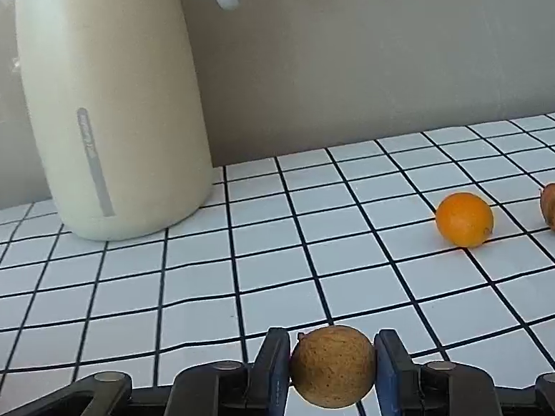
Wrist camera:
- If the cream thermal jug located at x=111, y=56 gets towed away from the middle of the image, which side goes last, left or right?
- Right
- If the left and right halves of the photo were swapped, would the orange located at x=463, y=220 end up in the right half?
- No
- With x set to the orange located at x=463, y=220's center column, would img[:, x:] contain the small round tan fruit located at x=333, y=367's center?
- No
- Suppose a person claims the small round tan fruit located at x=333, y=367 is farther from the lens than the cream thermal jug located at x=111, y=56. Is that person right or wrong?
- Wrong
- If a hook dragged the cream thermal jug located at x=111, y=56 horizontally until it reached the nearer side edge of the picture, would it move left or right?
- Left
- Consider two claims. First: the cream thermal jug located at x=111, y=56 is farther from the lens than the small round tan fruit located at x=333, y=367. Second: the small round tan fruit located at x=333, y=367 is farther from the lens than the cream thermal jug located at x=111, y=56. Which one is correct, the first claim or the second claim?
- The first claim
